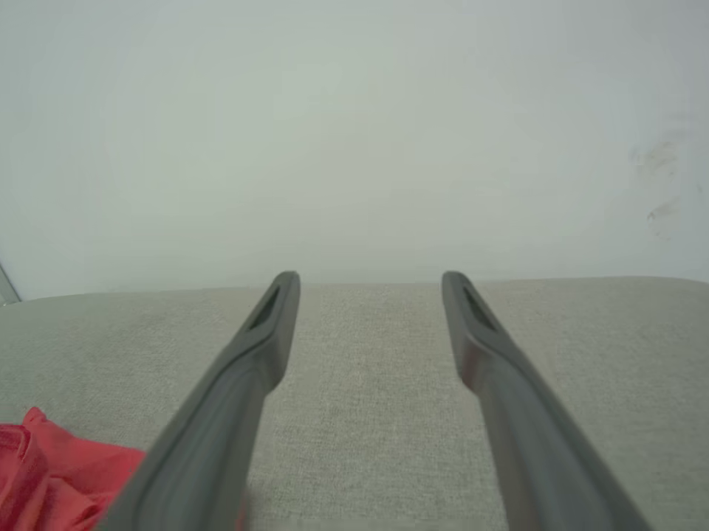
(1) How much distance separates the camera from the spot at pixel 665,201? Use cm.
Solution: About 54.5 centimetres from the camera.
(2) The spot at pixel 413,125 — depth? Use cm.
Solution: I'd say 56.8 centimetres.
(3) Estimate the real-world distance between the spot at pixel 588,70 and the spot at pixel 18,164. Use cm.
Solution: Roughly 107.1 centimetres in a straight line.
